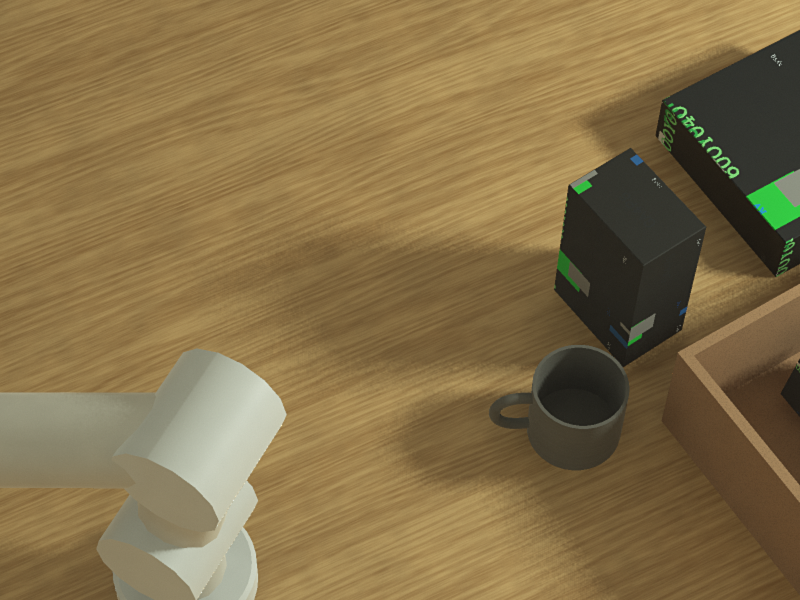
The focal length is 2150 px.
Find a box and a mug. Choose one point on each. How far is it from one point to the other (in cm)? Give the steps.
Box: at (627, 256), depth: about 184.1 cm
Mug: at (572, 407), depth: about 194.0 cm
Gap across the image: about 14.0 cm
Depth gap = 194.0 - 184.1 = 9.9 cm
Total distance = sqrt(gap across the image^2 + depth gap^2) = sqrt(14.0^2 + 9.9^2) = 17.1 cm
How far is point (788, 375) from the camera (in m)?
1.963
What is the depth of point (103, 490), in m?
1.894
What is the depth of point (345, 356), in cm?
197.0
